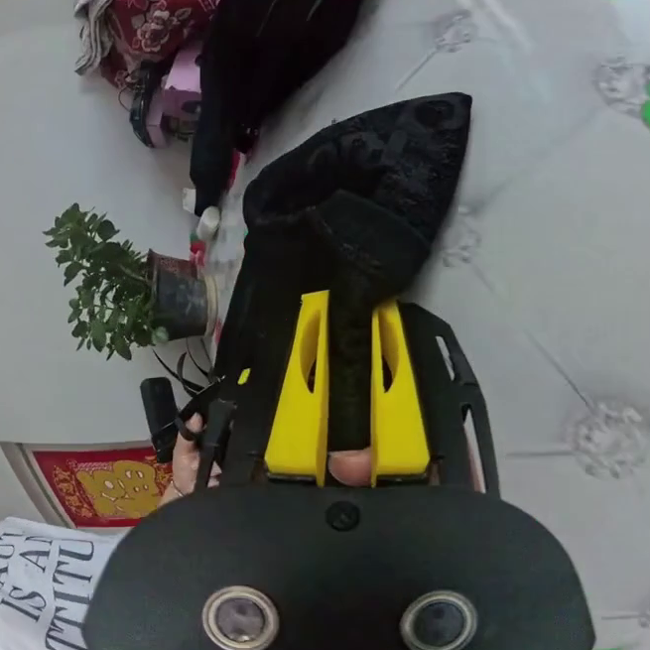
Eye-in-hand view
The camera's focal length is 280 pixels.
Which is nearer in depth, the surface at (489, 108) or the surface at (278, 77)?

surface at (489, 108)

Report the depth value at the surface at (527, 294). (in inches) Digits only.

5

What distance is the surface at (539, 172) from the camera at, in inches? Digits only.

4

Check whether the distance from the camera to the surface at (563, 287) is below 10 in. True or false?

True.

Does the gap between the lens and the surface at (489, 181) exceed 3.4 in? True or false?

True.

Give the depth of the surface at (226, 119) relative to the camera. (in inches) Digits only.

17

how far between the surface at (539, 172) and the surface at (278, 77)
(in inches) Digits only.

16

